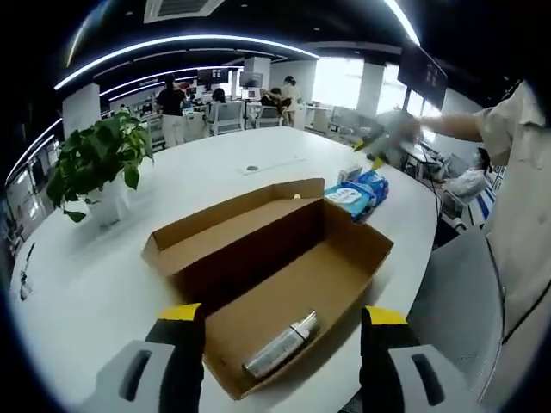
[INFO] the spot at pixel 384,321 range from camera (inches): 3.2
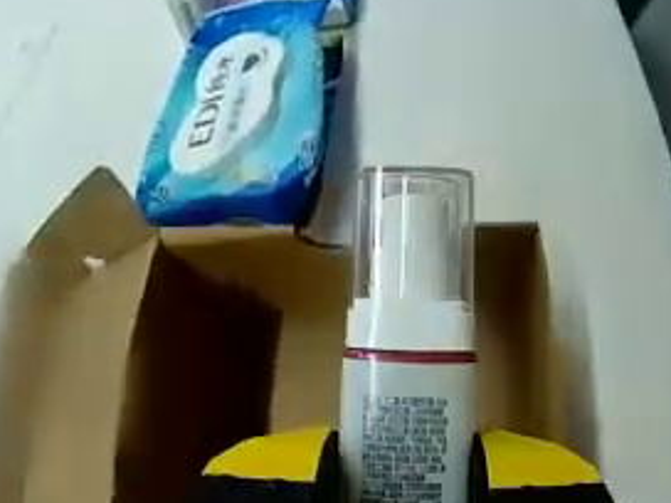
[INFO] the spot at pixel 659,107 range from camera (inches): 11.9
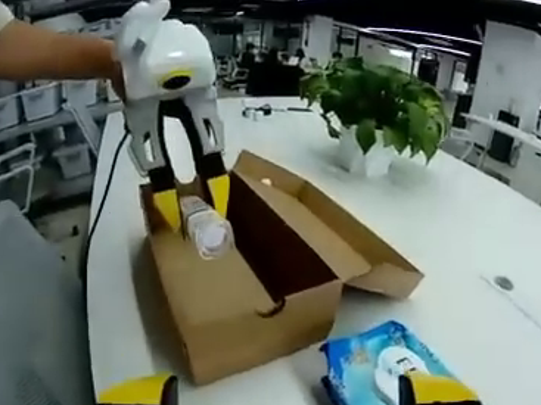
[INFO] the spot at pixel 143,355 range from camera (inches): 11.1
